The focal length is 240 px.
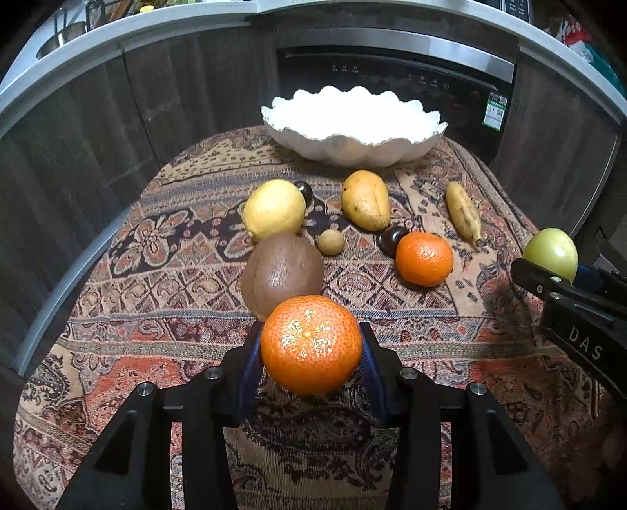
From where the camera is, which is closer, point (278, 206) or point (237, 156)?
point (278, 206)

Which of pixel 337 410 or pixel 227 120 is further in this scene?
pixel 227 120

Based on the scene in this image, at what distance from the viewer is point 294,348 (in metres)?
0.087

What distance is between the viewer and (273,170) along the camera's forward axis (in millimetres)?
313

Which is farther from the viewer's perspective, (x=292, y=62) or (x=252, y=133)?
(x=292, y=62)

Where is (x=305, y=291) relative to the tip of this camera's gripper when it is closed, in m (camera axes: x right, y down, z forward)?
(-0.003, -0.019, 0.023)

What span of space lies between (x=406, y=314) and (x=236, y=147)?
38.2cm

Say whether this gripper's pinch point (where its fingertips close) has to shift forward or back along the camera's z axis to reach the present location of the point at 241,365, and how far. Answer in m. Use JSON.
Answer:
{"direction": "back", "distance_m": 0.049}

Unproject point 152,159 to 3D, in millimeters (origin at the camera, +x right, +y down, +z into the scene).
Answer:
(-332, -227, 392)

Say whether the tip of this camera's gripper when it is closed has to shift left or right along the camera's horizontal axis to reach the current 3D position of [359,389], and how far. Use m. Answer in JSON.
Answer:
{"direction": "right", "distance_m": 0.032}

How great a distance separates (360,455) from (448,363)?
0.087 metres

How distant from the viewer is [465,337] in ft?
0.494

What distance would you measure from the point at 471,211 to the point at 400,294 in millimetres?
123

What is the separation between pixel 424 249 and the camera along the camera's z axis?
16.3 cm

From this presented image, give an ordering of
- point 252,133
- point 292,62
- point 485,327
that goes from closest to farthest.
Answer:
point 485,327
point 252,133
point 292,62

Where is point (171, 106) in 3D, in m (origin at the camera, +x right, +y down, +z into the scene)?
(-0.294, -0.337, 0.363)

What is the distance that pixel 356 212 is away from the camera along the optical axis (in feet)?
0.720

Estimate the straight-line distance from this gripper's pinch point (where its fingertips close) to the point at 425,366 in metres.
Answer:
0.087

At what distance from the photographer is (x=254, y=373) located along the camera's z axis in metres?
0.085

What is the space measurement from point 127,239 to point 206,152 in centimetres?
22.5

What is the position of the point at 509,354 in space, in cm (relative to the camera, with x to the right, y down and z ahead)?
(15.8, 6.9, 13.3)

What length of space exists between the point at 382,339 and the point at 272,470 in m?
0.115

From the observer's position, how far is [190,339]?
16.5 centimetres

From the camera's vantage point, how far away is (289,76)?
1.679 feet

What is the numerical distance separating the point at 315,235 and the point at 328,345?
0.498 feet

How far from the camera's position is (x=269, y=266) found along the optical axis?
15.2cm

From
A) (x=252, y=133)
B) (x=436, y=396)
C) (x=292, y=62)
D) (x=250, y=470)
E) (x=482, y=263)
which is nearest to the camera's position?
(x=436, y=396)
